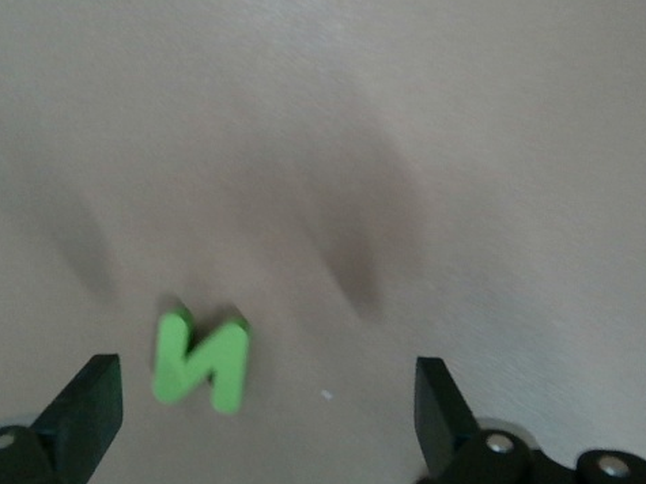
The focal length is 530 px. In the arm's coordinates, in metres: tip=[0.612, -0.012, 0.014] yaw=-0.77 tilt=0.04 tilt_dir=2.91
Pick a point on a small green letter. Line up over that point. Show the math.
Small green letter: pixel (219, 359)
Spot straight below the gripper: (273, 361)
Offset right in the image ≈ -0.018 m
Offset up in the image ≈ 0.004 m
Image right, in the arm's axes = (cos(yaw), sin(yaw)) = (cos(-0.77), sin(-0.77)) = (0.718, -0.696)
Image up, in the arm's axes = (-sin(yaw), cos(yaw)) = (0.696, 0.718)
Move = offset right * image right + offset up * image up = -0.018 * (0.718, -0.696) + 0.004 * (0.696, 0.718) = (-0.010, 0.015) m
Target = tip + move = (0.612, -0.012) + (-0.010, 0.015) = (0.602, 0.003) m
Length of the move = sqrt((-0.010)^2 + 0.015^2) = 0.018 m
Lined up before moving (within 0.02 m)? 0.018 < 0.02, so yes
